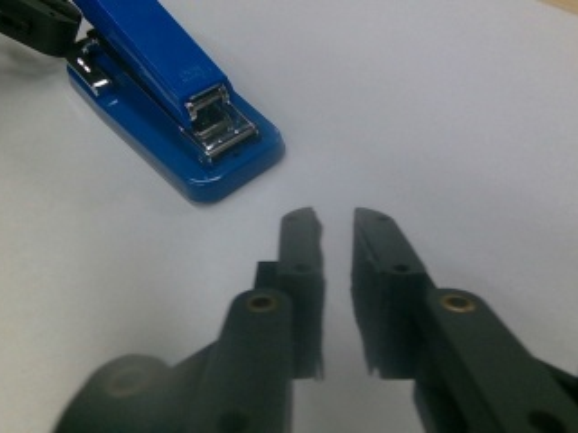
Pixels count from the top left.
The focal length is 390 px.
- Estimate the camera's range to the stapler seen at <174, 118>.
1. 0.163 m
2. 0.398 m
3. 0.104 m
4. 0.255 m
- 1
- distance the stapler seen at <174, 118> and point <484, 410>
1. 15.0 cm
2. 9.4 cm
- 1
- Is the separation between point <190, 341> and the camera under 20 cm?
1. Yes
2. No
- 1
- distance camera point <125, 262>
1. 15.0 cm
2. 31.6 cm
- 1
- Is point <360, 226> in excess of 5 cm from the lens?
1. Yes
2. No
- 1
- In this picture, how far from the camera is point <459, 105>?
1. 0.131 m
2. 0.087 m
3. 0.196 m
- 3
